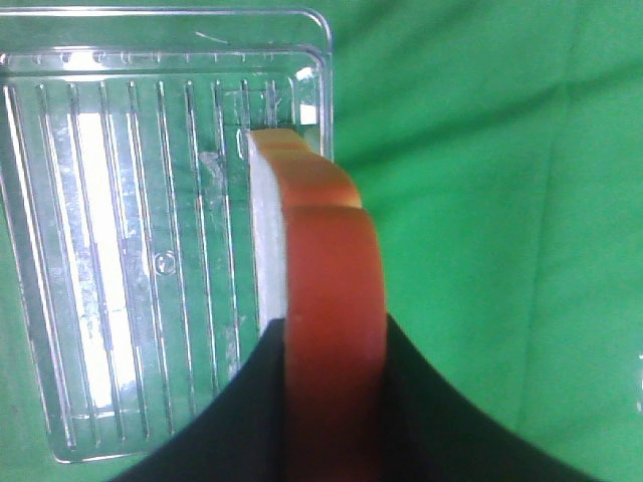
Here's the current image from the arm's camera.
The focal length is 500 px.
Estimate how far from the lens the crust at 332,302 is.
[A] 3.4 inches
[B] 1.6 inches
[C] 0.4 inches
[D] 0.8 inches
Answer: [A]
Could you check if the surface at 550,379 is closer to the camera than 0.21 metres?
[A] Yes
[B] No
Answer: [B]
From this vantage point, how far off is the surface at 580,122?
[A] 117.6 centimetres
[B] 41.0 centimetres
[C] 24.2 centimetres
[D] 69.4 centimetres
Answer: [C]
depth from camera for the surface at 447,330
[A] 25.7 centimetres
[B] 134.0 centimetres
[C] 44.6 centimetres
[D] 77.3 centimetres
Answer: [A]
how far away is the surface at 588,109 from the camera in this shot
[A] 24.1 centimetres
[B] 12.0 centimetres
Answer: [A]
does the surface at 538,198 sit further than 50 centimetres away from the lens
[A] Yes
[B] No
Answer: [B]
